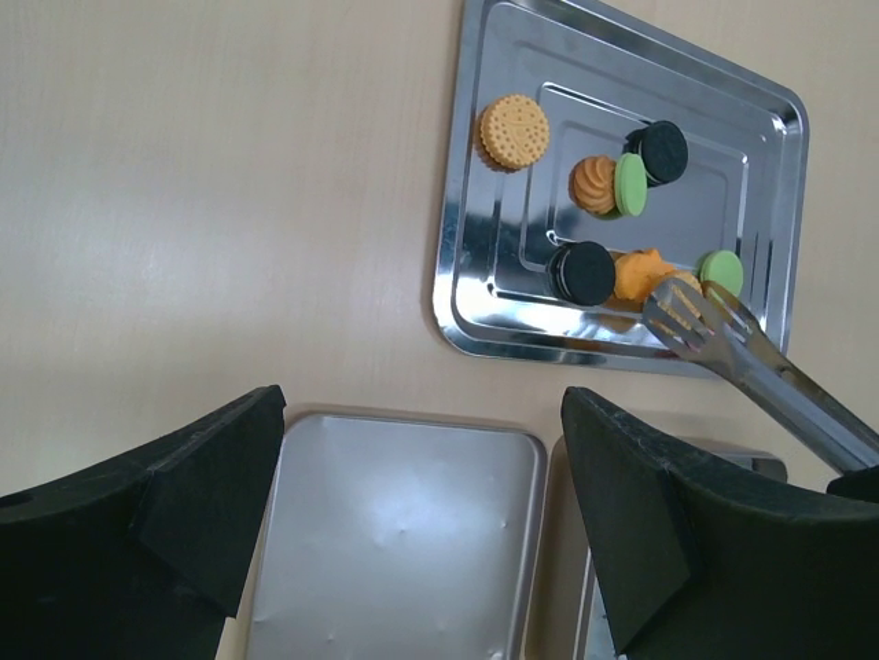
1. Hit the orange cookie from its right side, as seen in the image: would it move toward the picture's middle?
Yes
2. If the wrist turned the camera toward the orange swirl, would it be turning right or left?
Right
